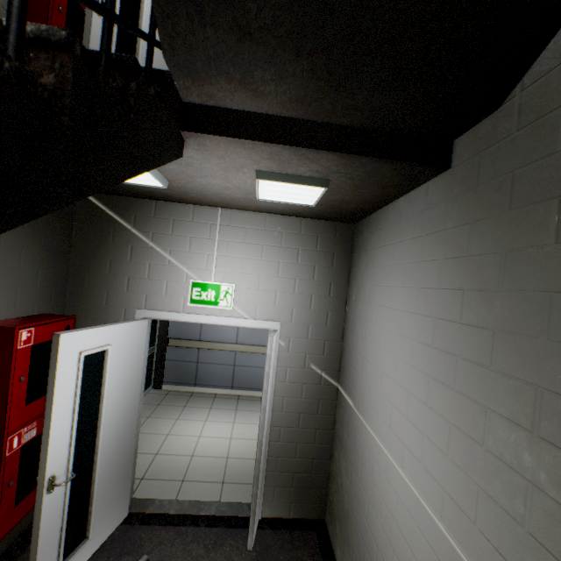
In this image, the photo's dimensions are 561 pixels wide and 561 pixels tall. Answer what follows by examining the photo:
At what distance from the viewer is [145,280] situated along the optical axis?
9.87ft

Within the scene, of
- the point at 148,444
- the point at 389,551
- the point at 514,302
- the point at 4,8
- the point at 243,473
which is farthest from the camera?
the point at 148,444

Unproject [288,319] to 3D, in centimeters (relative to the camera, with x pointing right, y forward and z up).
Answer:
(9, 313, -43)

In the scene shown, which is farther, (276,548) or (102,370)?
(276,548)

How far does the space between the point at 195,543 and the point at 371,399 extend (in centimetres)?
227

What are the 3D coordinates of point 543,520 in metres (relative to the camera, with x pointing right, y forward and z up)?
(0.87, 0.92, -0.79)

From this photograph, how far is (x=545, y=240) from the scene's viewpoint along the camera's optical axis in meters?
1.01

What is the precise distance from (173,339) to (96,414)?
378 centimetres

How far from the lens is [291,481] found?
123 inches

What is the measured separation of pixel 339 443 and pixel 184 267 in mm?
2483

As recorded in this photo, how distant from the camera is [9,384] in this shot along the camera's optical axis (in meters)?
2.04

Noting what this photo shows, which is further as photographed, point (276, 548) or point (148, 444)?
point (148, 444)

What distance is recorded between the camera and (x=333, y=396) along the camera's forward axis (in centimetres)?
317

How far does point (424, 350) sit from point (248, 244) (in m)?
2.04

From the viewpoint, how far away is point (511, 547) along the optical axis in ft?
3.35

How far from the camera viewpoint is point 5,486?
2076 millimetres

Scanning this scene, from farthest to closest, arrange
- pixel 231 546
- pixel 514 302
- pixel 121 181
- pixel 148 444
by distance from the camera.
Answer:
pixel 148 444 > pixel 231 546 > pixel 514 302 > pixel 121 181

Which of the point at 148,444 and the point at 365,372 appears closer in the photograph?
the point at 365,372

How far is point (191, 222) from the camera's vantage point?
3.04m

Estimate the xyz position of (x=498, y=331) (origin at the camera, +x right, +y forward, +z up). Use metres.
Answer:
(0.91, 1.17, -0.21)

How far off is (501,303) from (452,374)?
45 centimetres

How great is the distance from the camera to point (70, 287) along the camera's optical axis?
2.95 m

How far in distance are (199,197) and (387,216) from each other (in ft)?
5.75
